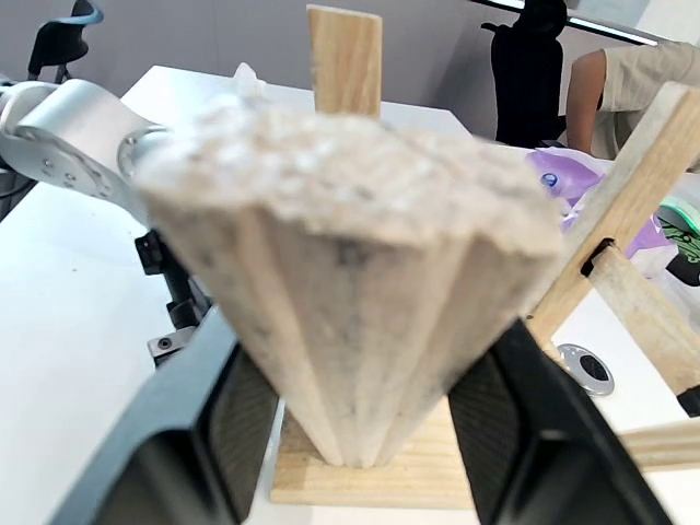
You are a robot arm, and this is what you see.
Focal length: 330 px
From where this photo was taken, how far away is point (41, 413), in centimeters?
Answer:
21.2
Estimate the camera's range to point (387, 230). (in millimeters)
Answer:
43
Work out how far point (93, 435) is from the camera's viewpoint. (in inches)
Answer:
8.2
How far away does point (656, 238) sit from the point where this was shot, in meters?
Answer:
0.402
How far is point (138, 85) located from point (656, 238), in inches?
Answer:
32.9
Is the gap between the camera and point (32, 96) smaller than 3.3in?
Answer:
No
